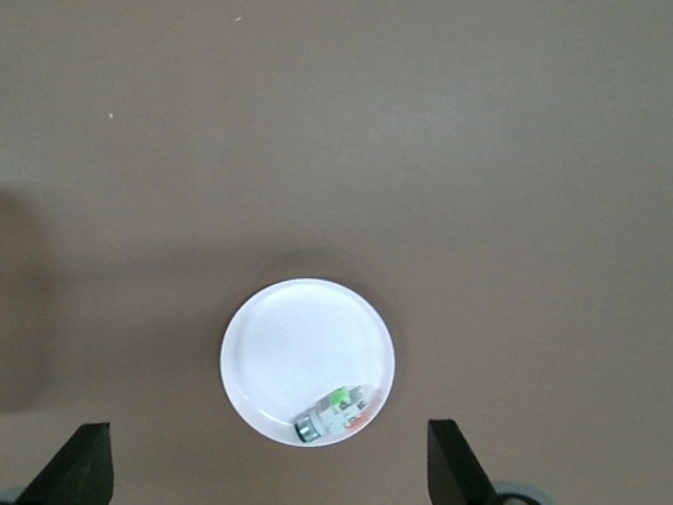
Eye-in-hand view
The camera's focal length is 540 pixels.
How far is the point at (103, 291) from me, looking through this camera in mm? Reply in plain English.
The distance between the lens and the point at (103, 291) is 579 mm.
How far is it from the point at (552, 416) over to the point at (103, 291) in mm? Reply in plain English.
Taking depth into account, the point at (552, 416) and the point at (103, 291) are 512 mm apart.
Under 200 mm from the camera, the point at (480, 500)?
Yes
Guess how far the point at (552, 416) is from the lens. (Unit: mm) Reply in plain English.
The depth at the point at (552, 416) is 606 mm.
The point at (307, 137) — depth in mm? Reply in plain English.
Measured from the camera, the point at (307, 137) is 562 mm away.
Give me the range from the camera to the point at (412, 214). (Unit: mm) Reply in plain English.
From the viewpoint of this photo, the point at (412, 214) is 574 mm away.
